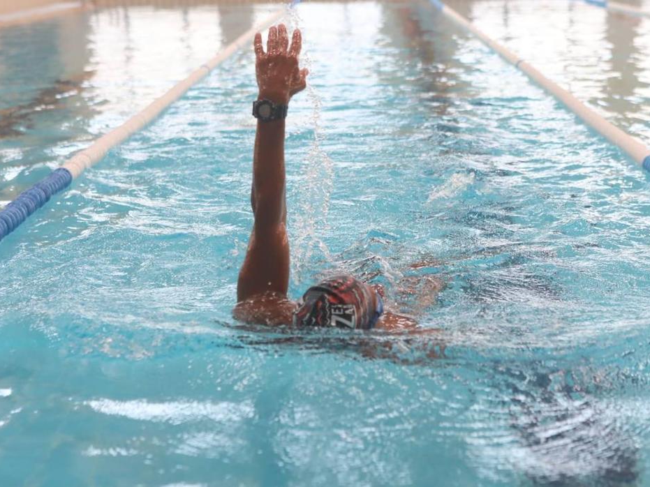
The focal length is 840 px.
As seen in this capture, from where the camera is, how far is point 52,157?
5.37m

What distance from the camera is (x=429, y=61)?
9.52 meters

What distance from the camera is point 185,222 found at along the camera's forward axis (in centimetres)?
405

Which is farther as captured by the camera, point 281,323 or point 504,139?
point 504,139

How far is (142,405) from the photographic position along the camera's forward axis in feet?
7.60

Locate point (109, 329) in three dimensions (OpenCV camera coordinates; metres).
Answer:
(-0.69, 0.28, 2.70)

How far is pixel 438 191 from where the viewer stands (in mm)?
4473

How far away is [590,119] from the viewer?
5997 mm

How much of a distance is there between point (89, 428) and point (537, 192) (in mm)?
2840

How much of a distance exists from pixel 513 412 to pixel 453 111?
4.75 metres

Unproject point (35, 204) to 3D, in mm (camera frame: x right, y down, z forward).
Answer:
(-1460, -199, 4294)

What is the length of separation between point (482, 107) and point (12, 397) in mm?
5091

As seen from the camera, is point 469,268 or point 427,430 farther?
point 469,268

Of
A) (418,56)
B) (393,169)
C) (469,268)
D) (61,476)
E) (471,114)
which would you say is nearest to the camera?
(61,476)

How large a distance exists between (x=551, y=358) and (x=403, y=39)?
978 cm

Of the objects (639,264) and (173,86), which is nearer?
(639,264)

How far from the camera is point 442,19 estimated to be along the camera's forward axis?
1452 centimetres

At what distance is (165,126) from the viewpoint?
6.44 m

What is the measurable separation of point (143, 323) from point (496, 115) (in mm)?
4355

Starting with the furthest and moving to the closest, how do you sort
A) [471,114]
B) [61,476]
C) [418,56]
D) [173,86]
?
[418,56]
[173,86]
[471,114]
[61,476]

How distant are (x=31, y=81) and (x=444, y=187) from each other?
5606 millimetres

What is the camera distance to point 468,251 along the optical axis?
349 cm

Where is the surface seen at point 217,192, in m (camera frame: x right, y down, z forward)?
(-0.58, -0.28, 4.59)
